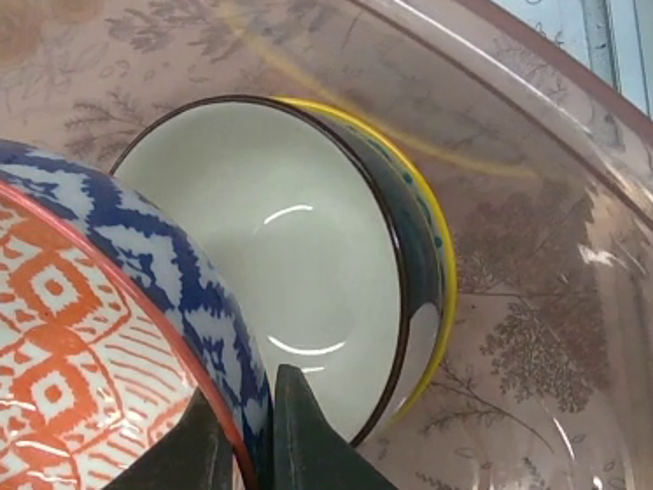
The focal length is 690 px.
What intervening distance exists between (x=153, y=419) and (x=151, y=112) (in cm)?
18.5

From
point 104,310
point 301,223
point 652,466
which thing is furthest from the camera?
point 652,466

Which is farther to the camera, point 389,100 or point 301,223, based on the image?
point 389,100

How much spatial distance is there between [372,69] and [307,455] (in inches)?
9.05

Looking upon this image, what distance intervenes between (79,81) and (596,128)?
253 millimetres

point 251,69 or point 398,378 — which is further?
point 251,69

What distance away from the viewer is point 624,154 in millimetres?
130

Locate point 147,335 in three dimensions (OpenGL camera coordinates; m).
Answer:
(-0.041, -0.021, -0.155)

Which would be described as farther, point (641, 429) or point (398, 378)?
point (641, 429)

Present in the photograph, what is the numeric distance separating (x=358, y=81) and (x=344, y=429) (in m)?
0.167

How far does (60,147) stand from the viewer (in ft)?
1.038

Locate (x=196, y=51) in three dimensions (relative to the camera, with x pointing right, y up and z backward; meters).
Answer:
(-0.058, 0.086, -0.308)

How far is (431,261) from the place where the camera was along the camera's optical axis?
192 mm

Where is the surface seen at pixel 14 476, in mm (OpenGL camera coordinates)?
(-77, -57, -160)

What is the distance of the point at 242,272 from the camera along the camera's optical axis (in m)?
0.193

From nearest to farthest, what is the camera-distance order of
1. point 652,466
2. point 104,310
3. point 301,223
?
point 104,310
point 301,223
point 652,466

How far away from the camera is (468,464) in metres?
0.282

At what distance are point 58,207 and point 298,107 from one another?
99 millimetres

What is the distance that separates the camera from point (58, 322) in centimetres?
16.1

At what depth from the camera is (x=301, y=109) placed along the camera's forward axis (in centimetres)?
18.3

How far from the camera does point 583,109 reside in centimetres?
13.2

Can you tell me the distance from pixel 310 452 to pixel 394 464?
205 millimetres

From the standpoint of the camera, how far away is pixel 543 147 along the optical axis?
0.454ft
